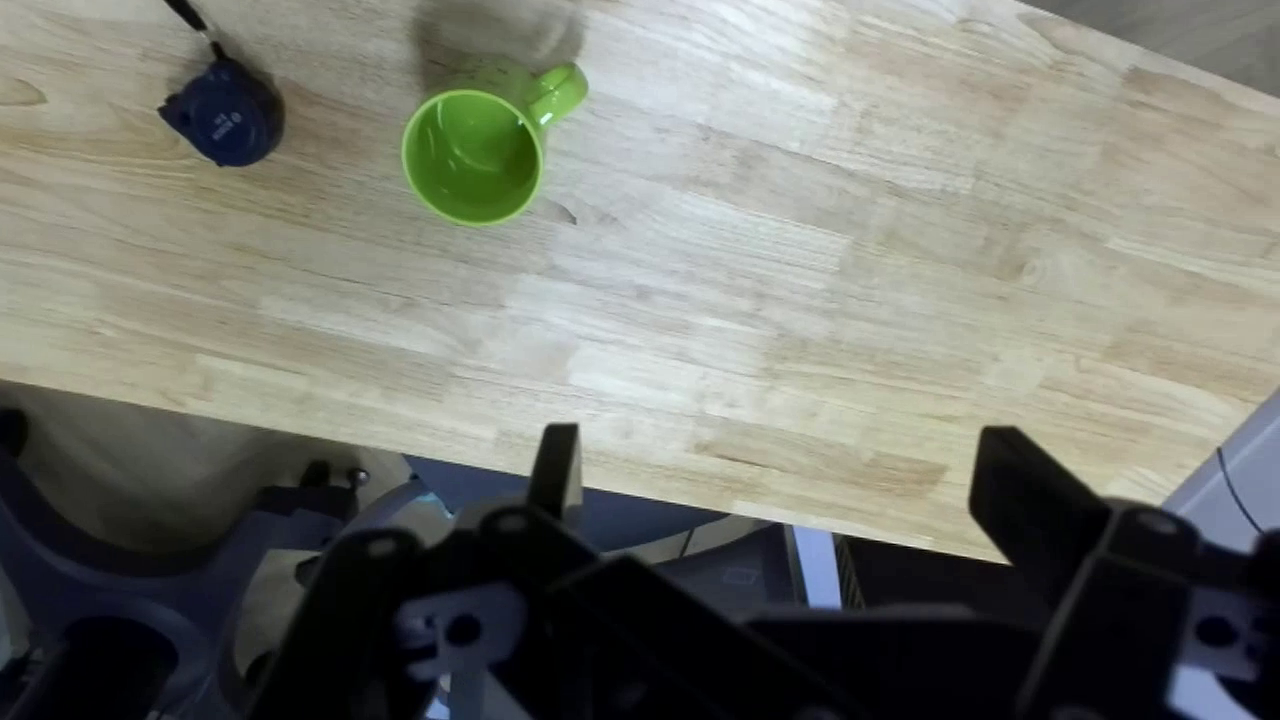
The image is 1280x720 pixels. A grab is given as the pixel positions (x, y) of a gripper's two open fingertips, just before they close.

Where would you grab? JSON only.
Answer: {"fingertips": [[432, 65], [563, 140]]}

